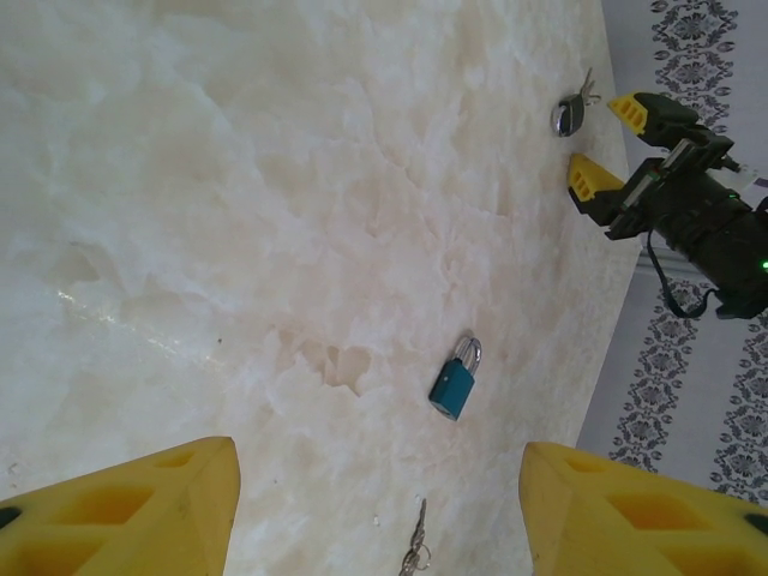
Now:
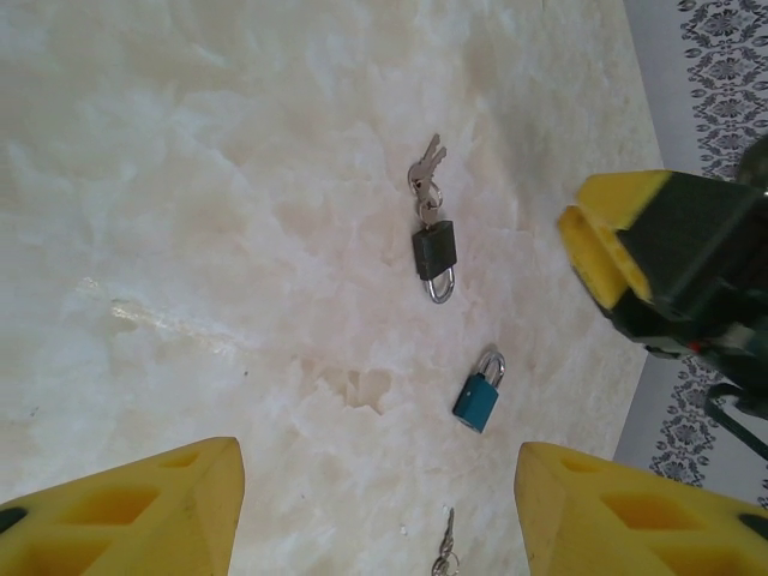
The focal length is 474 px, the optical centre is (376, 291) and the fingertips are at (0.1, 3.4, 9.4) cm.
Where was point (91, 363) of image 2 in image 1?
[43, 314]
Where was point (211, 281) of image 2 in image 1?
[186, 232]
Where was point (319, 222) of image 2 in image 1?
[304, 181]
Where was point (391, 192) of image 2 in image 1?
[379, 158]
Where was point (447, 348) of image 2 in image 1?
[426, 330]
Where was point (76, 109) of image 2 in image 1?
[37, 11]
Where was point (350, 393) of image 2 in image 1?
[328, 371]
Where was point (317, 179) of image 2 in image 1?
[304, 133]
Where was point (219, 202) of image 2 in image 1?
[197, 144]
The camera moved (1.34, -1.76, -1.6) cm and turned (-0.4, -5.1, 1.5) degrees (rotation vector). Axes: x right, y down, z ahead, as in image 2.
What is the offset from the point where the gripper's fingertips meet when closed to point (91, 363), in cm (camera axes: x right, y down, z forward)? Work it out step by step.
Match in image 1: (43, 314)
Lens distortion: small
Corrected for the turn = (43, 314) rotated by (0.4, 5.1, -1.5) degrees = (103, 317)
Parallax in y = 317 - 363 = -46 px
Pixels from centre = 317 - 291 = 26 px
Depth = (focal length * move down - pixels from centre * move ahead) / parallax = (474 * (-1.76) - 26 * (-1.6)) / (-46) = (-834.24 - (-41.6)) / (-46) = -792.64 / (-46) = 17.2 cm
Right of the camera = (x - centre x) * depth / focal length = (91 - 376) * 17.2 / 474 = -10.3 cm
Down from the camera = (y - centre y) * depth / focal length = (363 - 291) * 17.2 / 474 = 2.6 cm
Offset = (right, down, depth) - fingertips = (-10.3, 2.6, 17.2) - (0.1, 3.4, 9.4) = (-10.4, -0.8, 7.8) cm
Between the fingers? no
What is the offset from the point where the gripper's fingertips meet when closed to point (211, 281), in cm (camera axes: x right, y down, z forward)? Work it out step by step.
Match in image 1: (186, 232)
Lens distortion: small
Corrected for the turn = (186, 232) rotated by (0.4, 5.1, -1.5) degrees = (232, 235)
Parallax in y = 235 - 281 = -46 px
Pixels from centre = 235 - 291 = -56 px
Depth = (focal length * move down - pixels from centre * move ahead) / parallax = (474 * (-1.76) - (-56) * (-1.6)) / (-46) = (-834.24 - 89.6) / (-46) = -923.84 / (-46) = 20.1 cm
Right of the camera = (x - centre x) * depth / focal length = (211 - 376) * 20.1 / 474 = -7.0 cm
Down from the camera = (y - centre y) * depth / focal length = (281 - 291) * 20.1 / 474 = -0.4 cm
Offset = (right, down, depth) - fingertips = (-7.0, -0.4, 20.1) - (0.1, 3.4, 9.4) = (-7.1, -3.8, 10.7) cm
Between the fingers? no
